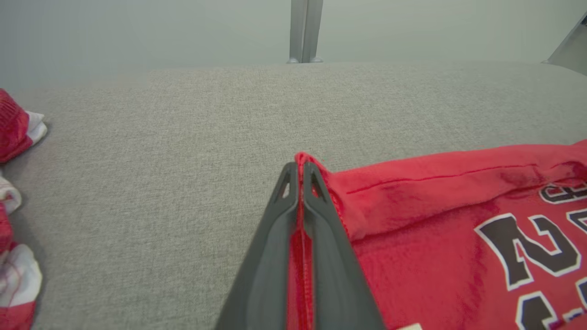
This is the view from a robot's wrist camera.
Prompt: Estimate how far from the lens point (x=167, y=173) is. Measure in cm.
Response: 17.1

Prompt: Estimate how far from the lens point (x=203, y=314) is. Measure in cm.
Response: 11.5

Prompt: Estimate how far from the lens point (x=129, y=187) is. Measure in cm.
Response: 16.1

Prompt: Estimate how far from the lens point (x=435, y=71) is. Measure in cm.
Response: 32.2

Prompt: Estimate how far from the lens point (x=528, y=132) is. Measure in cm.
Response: 23.1

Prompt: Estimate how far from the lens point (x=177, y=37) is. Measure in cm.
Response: 52.1

